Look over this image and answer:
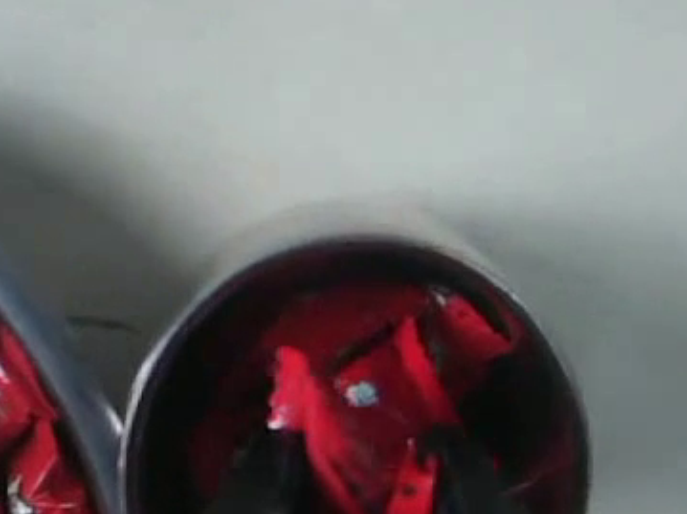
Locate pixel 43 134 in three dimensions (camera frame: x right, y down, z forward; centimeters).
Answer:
(-6.5, -2.6, 20.5)

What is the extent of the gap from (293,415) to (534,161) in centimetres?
11.7

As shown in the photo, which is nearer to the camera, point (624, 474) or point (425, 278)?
point (425, 278)

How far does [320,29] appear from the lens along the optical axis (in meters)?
0.205

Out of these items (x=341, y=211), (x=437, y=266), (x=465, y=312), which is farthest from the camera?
(x=341, y=211)

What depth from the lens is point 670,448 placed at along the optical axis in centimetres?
21.5

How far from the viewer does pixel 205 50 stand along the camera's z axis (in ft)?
0.672

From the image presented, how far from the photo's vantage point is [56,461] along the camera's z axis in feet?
0.609

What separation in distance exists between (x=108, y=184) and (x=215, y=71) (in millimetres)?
34

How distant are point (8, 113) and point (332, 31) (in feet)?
0.235

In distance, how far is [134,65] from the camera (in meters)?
0.205

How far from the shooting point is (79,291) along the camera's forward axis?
8.20 inches

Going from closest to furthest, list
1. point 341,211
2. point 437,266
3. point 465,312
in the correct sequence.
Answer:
point 437,266, point 465,312, point 341,211

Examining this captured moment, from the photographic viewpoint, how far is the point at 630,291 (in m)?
0.212

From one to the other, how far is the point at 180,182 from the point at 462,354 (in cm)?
7.7

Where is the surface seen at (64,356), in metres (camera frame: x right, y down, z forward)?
(-0.050, 0.018, 0.172)

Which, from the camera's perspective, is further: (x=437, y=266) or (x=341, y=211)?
(x=341, y=211)

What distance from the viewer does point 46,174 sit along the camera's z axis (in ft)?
0.676

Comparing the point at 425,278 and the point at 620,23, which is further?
the point at 620,23

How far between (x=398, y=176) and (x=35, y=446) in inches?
3.69

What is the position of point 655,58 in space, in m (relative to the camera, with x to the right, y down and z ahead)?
(0.069, -0.044, 0.208)

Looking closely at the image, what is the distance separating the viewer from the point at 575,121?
0.208m
